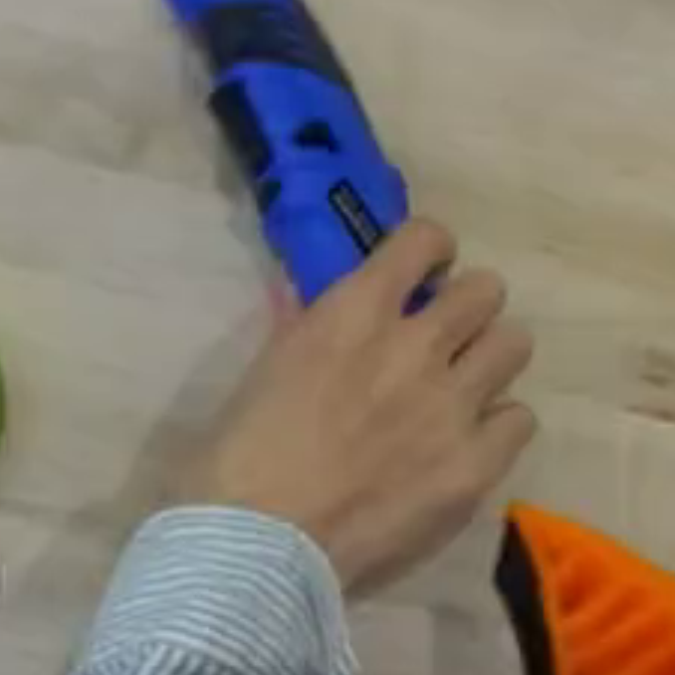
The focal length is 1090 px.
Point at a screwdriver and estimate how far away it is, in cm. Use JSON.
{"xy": [300, 135], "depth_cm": 34.5}
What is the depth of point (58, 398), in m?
0.402
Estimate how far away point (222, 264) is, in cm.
39.8
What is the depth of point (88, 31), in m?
0.379
